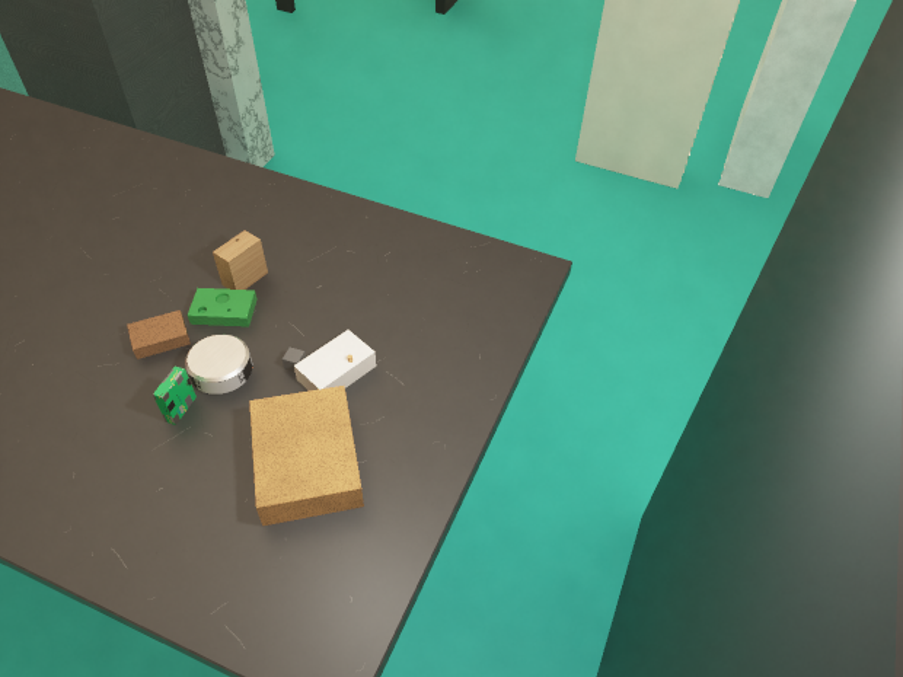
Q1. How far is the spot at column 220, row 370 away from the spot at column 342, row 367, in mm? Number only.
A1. 162

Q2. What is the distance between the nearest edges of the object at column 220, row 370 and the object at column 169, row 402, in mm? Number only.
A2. 9

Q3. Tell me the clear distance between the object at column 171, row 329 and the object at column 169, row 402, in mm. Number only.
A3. 87

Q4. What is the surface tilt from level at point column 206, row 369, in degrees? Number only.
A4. 1

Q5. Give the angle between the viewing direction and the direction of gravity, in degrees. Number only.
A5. 41

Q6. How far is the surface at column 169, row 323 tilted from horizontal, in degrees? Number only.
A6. 0

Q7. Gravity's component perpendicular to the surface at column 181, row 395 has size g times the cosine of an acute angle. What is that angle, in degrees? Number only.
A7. 90

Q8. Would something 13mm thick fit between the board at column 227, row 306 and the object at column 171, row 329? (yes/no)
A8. no

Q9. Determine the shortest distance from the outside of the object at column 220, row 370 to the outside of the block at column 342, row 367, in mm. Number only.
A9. 64

